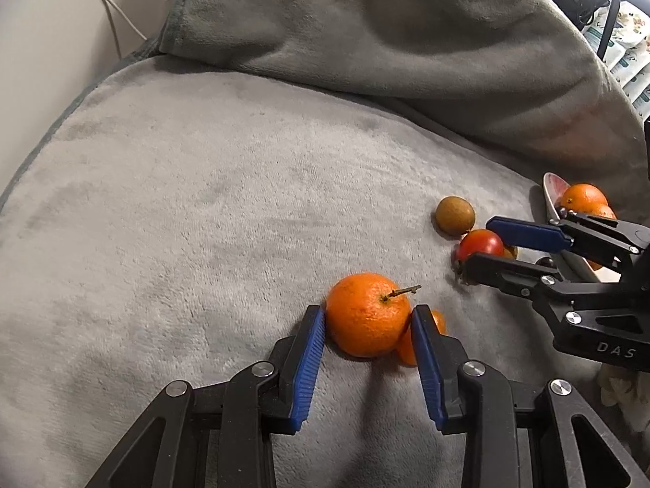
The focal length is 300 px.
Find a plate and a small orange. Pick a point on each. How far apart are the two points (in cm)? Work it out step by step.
Plate: pixel (554, 186), depth ≈ 32.5 cm
Small orange: pixel (367, 309), depth ≈ 11.1 cm
Difference in the image plane ≈ 25.9 cm
Depth difference = 32.5 - 11.1 = 21.4 cm
Distance = sqrt(difference in the image plane^2 + depth difference^2) = sqrt(25.9^2 + 21.4^2) = 33.6 cm
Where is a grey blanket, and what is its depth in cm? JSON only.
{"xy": [172, 225], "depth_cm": 11.6}
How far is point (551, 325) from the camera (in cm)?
11.3
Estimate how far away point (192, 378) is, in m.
0.086
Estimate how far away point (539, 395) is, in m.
0.067
